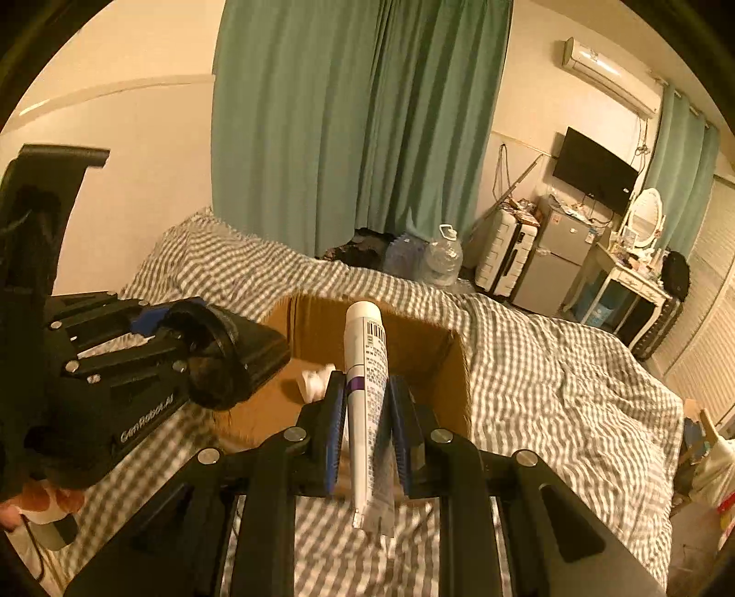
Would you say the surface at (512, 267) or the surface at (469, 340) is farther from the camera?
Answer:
surface at (512, 267)
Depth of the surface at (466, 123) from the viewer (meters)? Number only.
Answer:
1.64
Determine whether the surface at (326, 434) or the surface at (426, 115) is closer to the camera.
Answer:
surface at (326, 434)
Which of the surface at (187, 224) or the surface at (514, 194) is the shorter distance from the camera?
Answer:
surface at (187, 224)
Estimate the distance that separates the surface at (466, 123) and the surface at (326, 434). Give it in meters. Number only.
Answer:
2.20
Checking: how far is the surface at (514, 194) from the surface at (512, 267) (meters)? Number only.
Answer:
0.61
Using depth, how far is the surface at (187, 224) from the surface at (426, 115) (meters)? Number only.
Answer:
1.91
